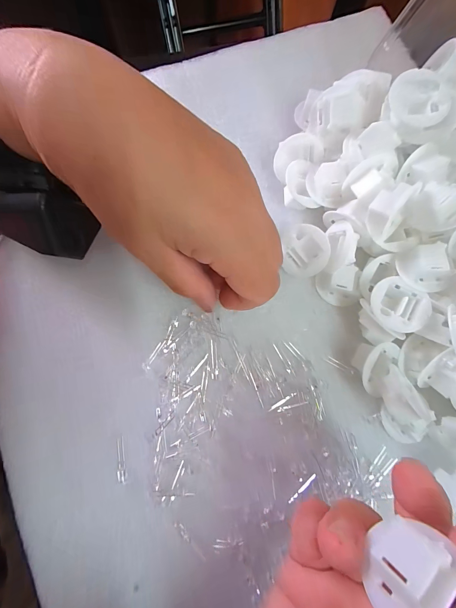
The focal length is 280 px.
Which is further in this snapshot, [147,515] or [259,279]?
[147,515]

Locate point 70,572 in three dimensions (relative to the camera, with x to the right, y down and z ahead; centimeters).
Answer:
(-8.7, 15.0, 15.7)

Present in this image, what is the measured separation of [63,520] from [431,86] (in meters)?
0.318

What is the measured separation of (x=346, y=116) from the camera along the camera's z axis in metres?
0.169

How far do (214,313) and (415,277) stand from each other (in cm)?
12.0

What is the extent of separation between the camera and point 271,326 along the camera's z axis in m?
0.184

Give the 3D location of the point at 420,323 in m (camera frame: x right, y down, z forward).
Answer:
(0.110, 0.011, 0.161)

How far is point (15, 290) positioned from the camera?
0.611ft

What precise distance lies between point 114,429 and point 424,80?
26.4 centimetres

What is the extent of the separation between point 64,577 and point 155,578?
0.162 feet

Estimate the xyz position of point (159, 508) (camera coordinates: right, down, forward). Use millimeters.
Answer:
(-39, 118, 162)

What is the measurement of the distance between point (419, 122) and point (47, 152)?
18.8 cm

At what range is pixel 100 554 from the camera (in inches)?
6.33

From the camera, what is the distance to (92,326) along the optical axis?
0.588 ft

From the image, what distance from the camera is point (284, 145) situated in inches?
7.19

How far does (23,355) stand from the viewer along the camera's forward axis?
0.180 meters

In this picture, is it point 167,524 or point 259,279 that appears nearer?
point 259,279

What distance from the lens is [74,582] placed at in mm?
157

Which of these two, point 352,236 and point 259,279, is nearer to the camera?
point 259,279

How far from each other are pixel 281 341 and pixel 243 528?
0.110m

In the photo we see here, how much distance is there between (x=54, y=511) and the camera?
0.526 feet
